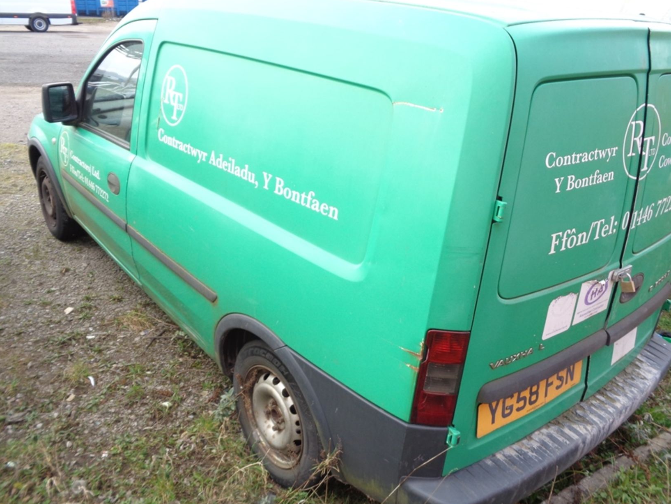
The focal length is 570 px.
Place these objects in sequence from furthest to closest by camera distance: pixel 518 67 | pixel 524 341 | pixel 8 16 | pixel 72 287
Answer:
1. pixel 8 16
2. pixel 72 287
3. pixel 524 341
4. pixel 518 67

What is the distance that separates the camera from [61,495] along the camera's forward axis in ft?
7.88

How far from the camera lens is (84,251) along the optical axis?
4.71 m

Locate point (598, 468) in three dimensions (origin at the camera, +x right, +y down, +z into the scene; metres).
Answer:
(1.27, 1.05, 2.76)

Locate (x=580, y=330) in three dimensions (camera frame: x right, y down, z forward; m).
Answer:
(0.95, 0.31, 2.22)

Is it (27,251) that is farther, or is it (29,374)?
(27,251)

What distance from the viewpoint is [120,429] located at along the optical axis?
2809 millimetres

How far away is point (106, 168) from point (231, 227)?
4.73 ft

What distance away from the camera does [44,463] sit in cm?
254

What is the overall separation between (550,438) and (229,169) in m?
1.71

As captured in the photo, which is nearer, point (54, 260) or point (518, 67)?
point (518, 67)

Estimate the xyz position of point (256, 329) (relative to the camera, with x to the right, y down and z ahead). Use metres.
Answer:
(-0.33, 0.32, 2.39)

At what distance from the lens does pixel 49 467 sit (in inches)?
99.8

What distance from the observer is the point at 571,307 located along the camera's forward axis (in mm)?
2121

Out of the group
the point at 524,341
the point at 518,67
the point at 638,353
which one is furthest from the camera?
the point at 638,353

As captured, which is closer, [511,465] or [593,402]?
[511,465]

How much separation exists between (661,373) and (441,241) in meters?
1.82

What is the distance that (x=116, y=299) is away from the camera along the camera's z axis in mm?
4019

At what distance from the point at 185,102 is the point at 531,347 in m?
1.93

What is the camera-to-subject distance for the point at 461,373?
1836 mm

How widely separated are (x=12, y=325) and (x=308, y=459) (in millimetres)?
2355

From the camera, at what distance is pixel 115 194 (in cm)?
337

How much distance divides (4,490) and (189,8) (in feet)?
7.71
